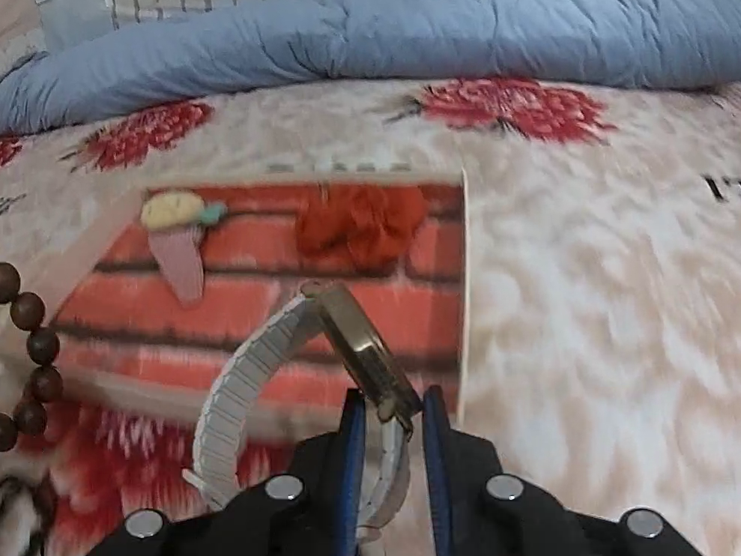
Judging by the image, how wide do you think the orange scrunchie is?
6.2 cm
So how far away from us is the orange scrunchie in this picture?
32.0 cm
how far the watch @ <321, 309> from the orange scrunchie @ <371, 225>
20.1 cm
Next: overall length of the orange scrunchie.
9.1 cm
